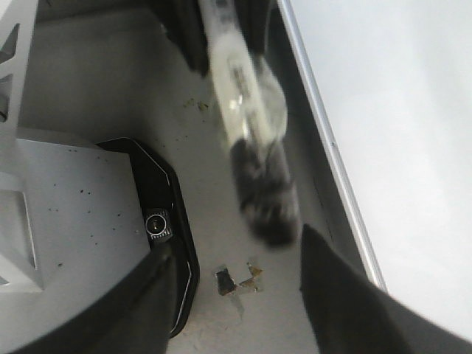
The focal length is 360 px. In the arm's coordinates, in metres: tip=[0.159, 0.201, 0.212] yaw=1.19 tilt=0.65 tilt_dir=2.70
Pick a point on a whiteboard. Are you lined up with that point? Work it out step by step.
Whiteboard: pixel (398, 110)
Going straight down, the gripper lands at: (224, 275)
Error right in the picture ≈ 0.161 m
Error up in the picture ≈ 0.140 m
Picture right, in the arm's axes = (cos(yaw), sin(yaw)) = (cos(1.19), sin(1.19)) = (0.372, 0.928)
Picture up, in the arm's axes = (-sin(yaw), cos(yaw)) = (-0.928, 0.372)
Move = error right * picture right + error up * picture up = 0.161 * (0.372, 0.928) + 0.140 * (-0.928, 0.372) = (-0.070, 0.201) m
Target = tip + move = (0.159, 0.201) + (-0.070, 0.201) = (0.089, 0.402) m
Distance to move = sqrt((-0.070)^2 + 0.201^2) = 0.213 m
Lined up (within 0.02 m)? 0.213 >= 0.02, so no
